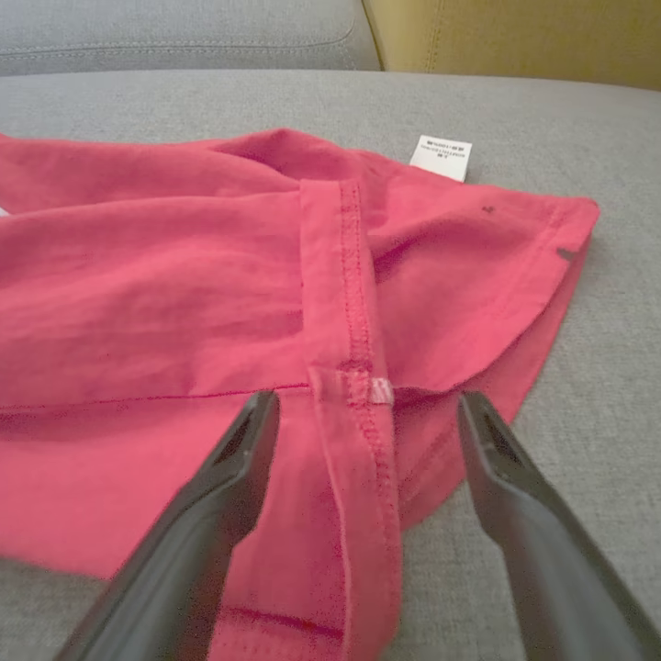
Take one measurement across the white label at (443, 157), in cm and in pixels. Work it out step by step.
True size: about 2.6 cm
Edge pixels: (413, 151), (468, 163)
Apparent size = sqrt((468 - 413)^2 + (163 - 151)^2) = 56 px
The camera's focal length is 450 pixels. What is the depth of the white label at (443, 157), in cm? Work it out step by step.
Depth = focal length * true size / apparent size = 450 * 2.6 / 56 = 20.9 cm
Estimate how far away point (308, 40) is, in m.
0.44
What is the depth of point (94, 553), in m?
0.11
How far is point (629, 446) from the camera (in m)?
0.14
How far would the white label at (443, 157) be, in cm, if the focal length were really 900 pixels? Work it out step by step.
Depth = focal length * true size / apparent size = 900 * 2.6 / 56 = 41.8 cm
